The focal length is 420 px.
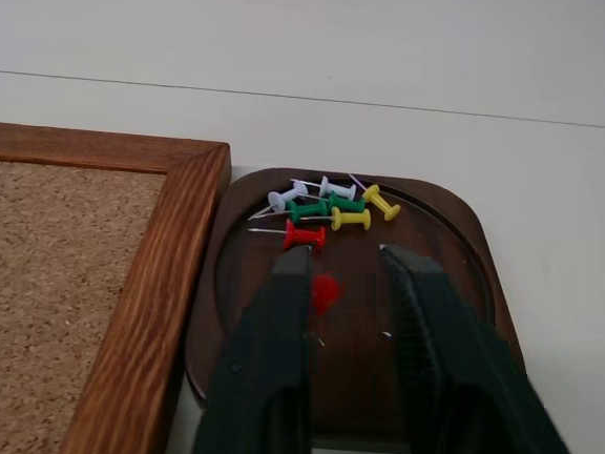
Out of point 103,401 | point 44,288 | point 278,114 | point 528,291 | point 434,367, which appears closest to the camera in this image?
point 434,367

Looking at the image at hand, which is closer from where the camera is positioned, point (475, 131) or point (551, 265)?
point (551, 265)

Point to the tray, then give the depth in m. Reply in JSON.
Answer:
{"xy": [466, 286], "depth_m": 0.130}

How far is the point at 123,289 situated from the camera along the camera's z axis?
0.375 ft

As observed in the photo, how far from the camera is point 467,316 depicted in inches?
2.67

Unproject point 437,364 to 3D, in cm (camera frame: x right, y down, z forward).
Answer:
(2.0, 2.0, 6.1)

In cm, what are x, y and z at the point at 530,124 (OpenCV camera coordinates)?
(11.8, -5.3, 21.1)

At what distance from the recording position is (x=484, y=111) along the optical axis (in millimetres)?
215

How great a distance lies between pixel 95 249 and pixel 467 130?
173mm

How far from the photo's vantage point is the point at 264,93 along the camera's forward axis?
0.693ft

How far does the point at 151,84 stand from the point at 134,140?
0.220 ft

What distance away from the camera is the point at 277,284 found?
0.256 ft

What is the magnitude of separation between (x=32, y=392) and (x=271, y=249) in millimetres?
72

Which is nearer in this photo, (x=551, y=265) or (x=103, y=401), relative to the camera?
(x=103, y=401)

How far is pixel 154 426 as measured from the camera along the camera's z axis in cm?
9.2

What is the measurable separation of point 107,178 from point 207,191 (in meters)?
0.037

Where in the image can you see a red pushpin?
(327,289)

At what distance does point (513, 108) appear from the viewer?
22.0 cm

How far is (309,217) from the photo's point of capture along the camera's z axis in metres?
0.141
